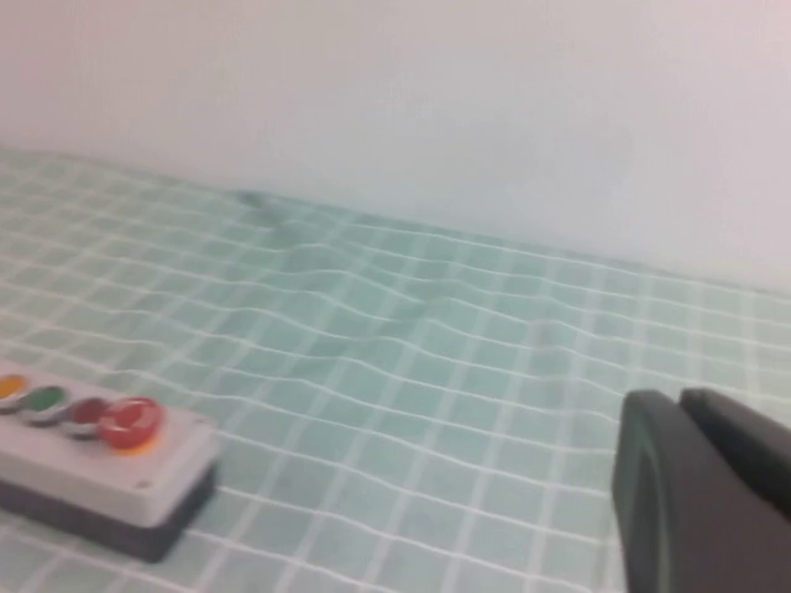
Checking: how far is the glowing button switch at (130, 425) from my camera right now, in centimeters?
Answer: The depth is 46.2 centimeters.
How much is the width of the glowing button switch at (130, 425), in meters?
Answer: Roughly 0.035 meters.
